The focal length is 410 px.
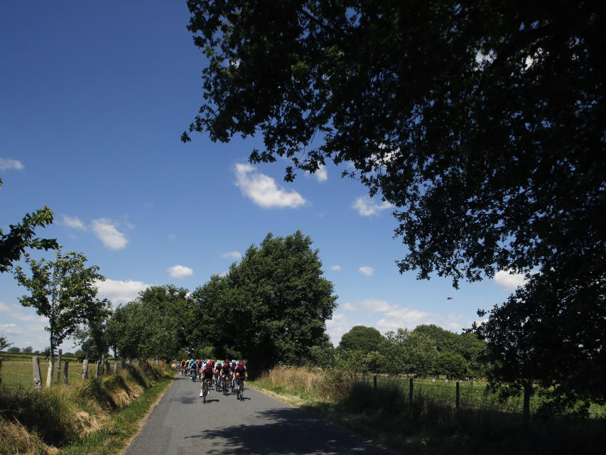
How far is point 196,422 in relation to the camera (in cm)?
1155

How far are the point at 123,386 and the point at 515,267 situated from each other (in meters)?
16.3

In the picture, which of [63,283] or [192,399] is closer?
[63,283]

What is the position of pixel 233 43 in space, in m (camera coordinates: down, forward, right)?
(-3.35, 7.33, -1.27)

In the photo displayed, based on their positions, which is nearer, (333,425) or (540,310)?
(540,310)

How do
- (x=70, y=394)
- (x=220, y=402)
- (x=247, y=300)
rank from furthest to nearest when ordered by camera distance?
(x=247, y=300) > (x=220, y=402) > (x=70, y=394)

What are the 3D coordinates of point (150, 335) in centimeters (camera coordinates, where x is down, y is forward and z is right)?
(830, 3066, -1166)

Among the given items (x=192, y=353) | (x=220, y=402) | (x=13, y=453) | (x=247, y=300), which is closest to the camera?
(x=13, y=453)

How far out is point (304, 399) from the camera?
17.8 meters

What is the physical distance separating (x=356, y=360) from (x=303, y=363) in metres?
5.30

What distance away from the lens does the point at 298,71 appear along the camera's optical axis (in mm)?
6716

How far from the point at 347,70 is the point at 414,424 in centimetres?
890

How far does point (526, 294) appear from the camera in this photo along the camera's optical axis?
7.87m

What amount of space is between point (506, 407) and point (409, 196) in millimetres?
5412

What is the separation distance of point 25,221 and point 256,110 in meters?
4.41

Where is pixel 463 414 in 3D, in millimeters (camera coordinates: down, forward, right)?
(4488, 9883, 3855)

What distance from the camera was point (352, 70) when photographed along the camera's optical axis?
6.87m

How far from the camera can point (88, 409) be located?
10.8 meters

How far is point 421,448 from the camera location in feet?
27.5

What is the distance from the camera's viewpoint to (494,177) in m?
8.66

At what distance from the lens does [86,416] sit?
9.97m

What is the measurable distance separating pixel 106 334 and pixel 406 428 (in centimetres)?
1615

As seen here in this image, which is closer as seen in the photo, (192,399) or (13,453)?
(13,453)
